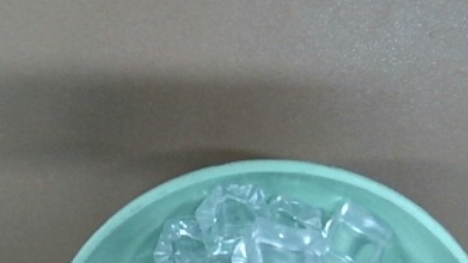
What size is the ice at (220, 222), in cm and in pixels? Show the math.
Physical span ≈ 2.5 cm
Edges: (204, 243), (250, 184)
Span in pixels = √((250 − 204)² + (243 − 184)²) = 75 px
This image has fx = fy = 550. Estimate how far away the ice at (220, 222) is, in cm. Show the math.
Distance from the camera = focal length × physical span ÷ span in pixels = 550 × 2.5 ÷ 75 = 18.3 cm
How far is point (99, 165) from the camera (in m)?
0.198
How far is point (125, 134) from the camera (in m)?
0.195
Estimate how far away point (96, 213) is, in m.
0.203
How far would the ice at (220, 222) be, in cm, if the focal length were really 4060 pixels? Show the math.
Distance from the camera = focal length × physical span ÷ span in pixels = 4060 × 2.5 ÷ 75 = 135.3 cm
